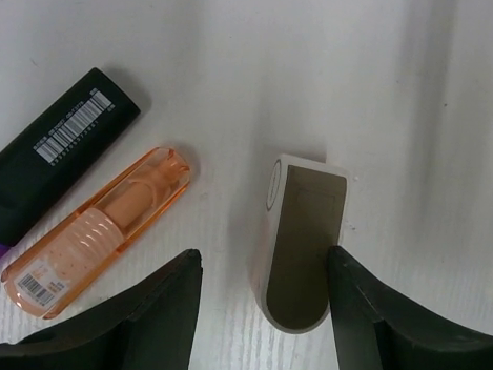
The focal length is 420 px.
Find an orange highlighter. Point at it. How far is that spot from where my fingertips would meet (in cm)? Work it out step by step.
Where the fingertips would meet: pixel (264, 257), depth ~ 14.9 cm
Orange highlighter: pixel (62, 264), depth ~ 15.8 cm
Ahead = object depth - fingertip depth = 15.8 - 14.9 = 0.9 cm
Right of the fingertips ~ -7.8 cm
Down from the fingertips ~ 0.4 cm
Distance = sqrt(ahead**2 + right**2 + down**2) = sqrt(0.9**2 + (-7.8)**2 + 0.4**2) = 7.9 cm
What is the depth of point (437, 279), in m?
0.199
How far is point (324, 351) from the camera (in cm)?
19.4
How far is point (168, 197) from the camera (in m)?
0.166
